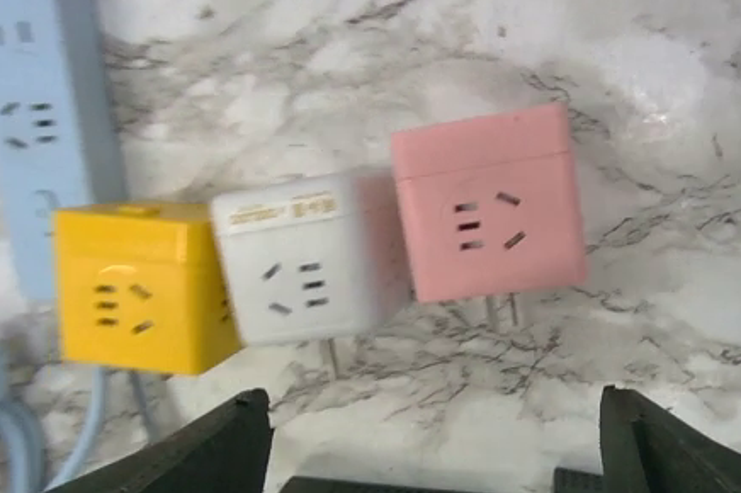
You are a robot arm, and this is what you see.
Viewed from the camera, which direction does the yellow cube socket seen at (143, 300) move if it trades places with the white cube seen at (313, 252): right or left?
Answer:
right
Is pulling the yellow cube socket seen at (143, 300) to the right in the photo a way to move it away from the white cube seen at (313, 252)?
Answer:
no
